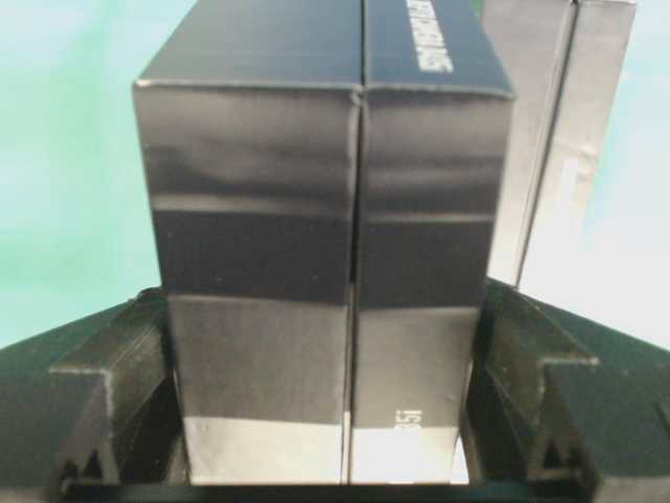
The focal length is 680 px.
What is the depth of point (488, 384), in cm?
12.8
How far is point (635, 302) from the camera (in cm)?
39.2
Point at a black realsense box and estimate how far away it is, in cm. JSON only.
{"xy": [247, 100], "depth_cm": 8.6}
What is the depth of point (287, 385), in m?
0.115
